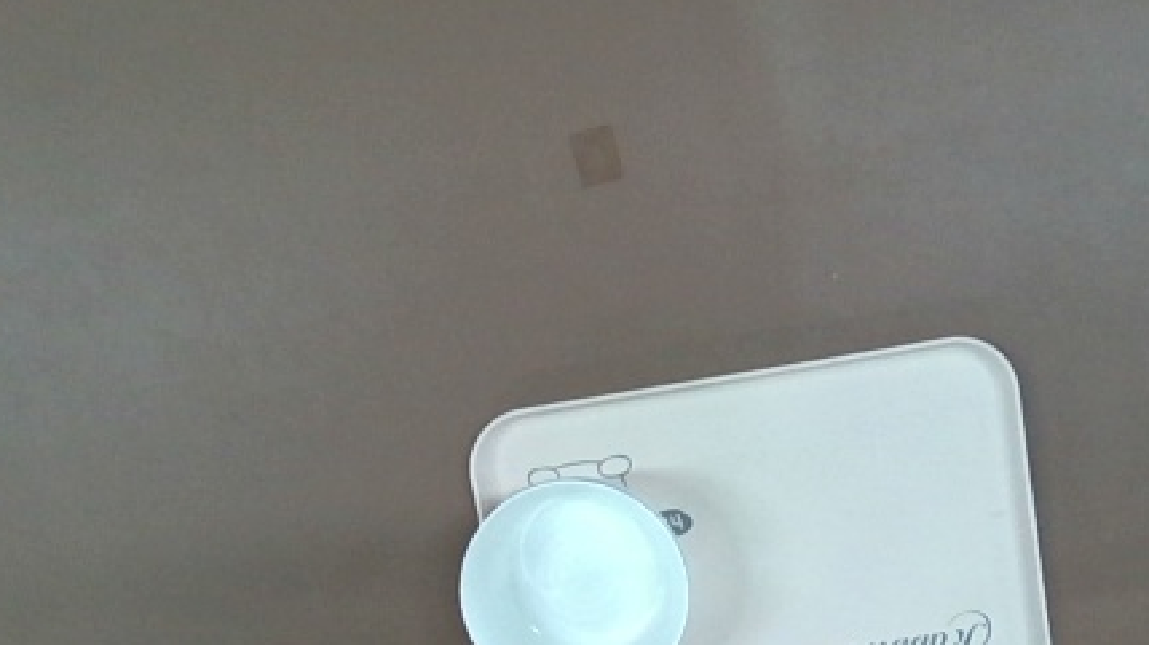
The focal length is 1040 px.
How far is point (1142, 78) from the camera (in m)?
0.55
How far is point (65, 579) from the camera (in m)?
0.61
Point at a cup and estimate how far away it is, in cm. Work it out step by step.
Position in the image: (571, 571)
Endpoints: (462, 591), (686, 591)
Apparent size = 686 - 462 = 224 px
True size ≈ 11.9 cm
Depth = focal length · true size / apparent size = 1040 · 11.9 / 224 = 55.2 cm
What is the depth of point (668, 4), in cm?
55.0
